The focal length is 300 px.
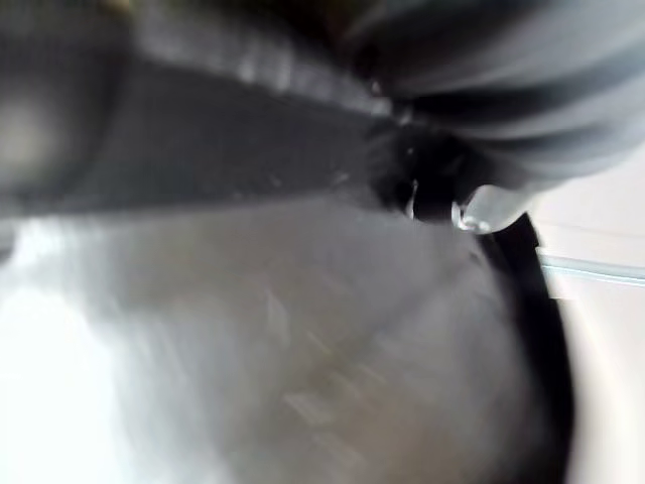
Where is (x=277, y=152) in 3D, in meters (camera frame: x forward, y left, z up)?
(0.077, 0.014, 0.025)

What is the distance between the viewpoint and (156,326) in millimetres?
65

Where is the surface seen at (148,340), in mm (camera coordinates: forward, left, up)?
(64, 39, -19)

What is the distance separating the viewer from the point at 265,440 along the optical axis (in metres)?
0.077

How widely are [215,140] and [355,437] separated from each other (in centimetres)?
10.3

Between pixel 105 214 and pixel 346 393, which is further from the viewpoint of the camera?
pixel 346 393

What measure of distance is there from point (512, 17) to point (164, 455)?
100mm

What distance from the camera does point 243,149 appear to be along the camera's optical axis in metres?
0.071

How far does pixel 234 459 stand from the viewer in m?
0.071

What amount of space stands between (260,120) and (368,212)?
0.154 feet

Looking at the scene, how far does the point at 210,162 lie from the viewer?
0.071 m

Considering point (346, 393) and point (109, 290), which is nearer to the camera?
point (109, 290)

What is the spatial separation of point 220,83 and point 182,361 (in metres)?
0.058

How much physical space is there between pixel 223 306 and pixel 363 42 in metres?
0.064

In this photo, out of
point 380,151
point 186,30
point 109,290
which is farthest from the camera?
point 380,151

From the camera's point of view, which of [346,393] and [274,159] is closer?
[274,159]

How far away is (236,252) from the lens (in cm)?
7.8

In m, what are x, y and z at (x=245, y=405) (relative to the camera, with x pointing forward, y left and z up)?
(0.075, 0.021, -0.038)

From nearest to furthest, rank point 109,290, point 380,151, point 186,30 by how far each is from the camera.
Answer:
point 186,30, point 109,290, point 380,151

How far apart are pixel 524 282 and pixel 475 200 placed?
11.8cm

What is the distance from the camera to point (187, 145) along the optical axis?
2.52 inches

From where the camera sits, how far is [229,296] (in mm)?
76

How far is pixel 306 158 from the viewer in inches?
3.13
